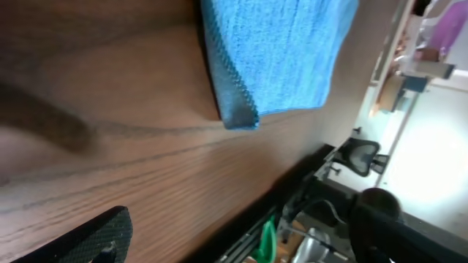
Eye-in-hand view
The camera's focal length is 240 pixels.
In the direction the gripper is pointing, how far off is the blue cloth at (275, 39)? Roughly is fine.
14 cm in the pointing direction.

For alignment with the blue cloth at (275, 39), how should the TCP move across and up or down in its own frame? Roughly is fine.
You'd move 3 cm right and 5 cm up.

